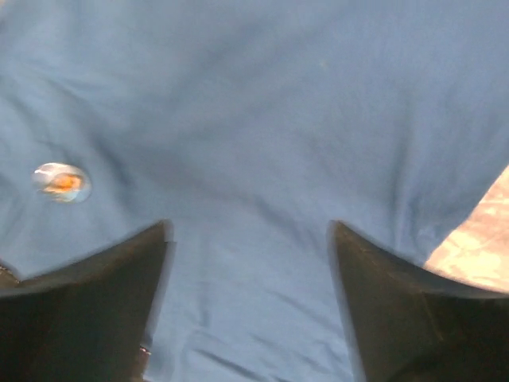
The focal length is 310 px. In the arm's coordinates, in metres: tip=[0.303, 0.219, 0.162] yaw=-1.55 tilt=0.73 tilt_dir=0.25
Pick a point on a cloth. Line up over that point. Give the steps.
Cloth: at (254, 104)
Spot straight below the gripper: (289, 183)
Offset right in the image: about -0.031 m
Offset up in the image: about 0.072 m
Image right, in the arm's axes = (cos(yaw), sin(yaw)) = (cos(-1.55), sin(-1.55)) = (0.021, -1.000)
Image up, in the arm's axes = (-sin(yaw), cos(yaw)) = (1.000, 0.021)
Move = offset right * image right + offset up * image up = -0.031 * (0.021, -1.000) + 0.072 * (1.000, 0.021) = (0.071, 0.033) m
New position = tip + move = (0.303, 0.219) + (0.071, 0.033) = (0.374, 0.252) m
Distance to move = sqrt(0.071^2 + 0.033^2) = 0.078 m
Already lined up (within 0.02 m)? 0.078 >= 0.02, so no
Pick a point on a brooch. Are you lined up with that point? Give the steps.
Brooch: at (60, 181)
Spot straight below the gripper: (289, 183)
Offset right in the image: about -0.245 m
Offset up in the image: about -0.003 m
Image right, in the arm's axes = (cos(yaw), sin(yaw)) = (cos(-1.55), sin(-1.55)) = (0.021, -1.000)
Image up, in the arm's axes = (-sin(yaw), cos(yaw)) = (1.000, 0.021)
Move = offset right * image right + offset up * image up = -0.245 * (0.021, -1.000) + (-0.003) * (1.000, 0.021) = (-0.008, 0.245) m
New position = tip + move = (0.303, 0.219) + (-0.008, 0.245) = (0.295, 0.464) m
Distance to move = sqrt((-0.008)^2 + 0.245^2) = 0.245 m
Lined up (within 0.02 m)? 0.245 >= 0.02, so no
